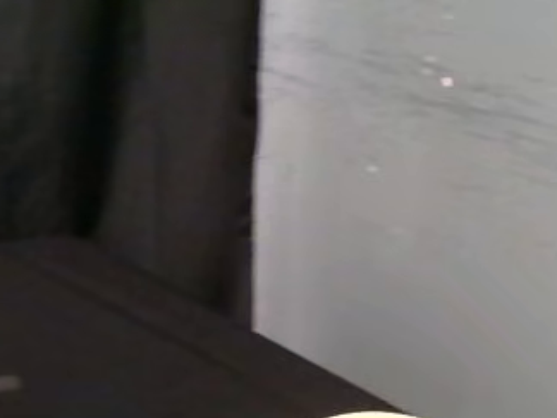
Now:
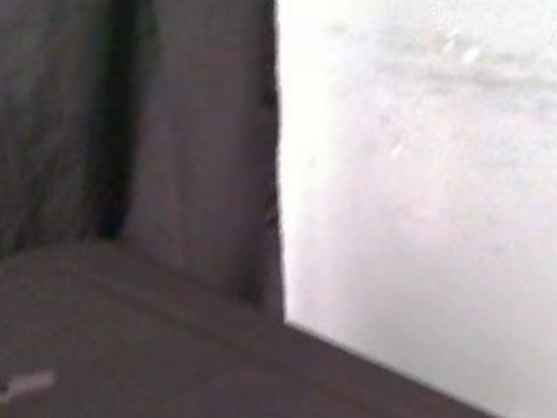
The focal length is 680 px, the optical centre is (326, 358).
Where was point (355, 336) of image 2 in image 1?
[321, 347]
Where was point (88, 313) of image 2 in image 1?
[57, 311]
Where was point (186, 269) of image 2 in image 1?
[158, 270]
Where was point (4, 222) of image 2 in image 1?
out of view
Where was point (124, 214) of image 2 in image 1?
[99, 212]
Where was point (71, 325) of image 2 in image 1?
[39, 322]
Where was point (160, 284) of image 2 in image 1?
[131, 286]
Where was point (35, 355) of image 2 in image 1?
[1, 350]
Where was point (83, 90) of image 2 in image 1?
[64, 89]
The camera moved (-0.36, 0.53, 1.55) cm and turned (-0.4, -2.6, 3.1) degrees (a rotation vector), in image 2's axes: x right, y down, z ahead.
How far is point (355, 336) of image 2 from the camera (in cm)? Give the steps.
Same point in image 1: (321, 347)
Lens distortion: small
With the camera's turn undone = (321, 347) rotated by (0.4, 2.6, -3.1) degrees = (351, 342)
Parallax in y = 342 - 336 = 6 px, too small to triangulate
Depth by eye ≈ 94.8 cm
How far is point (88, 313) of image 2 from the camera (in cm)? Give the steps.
Same point in image 1: (57, 311)
Lens distortion: small
With the camera's turn undone = (57, 311) rotated by (0.4, 2.6, -3.1) degrees = (90, 321)
Parallax in y = 321 - 313 = 8 px, too small to triangulate
Depth by eye ≈ 60.5 cm
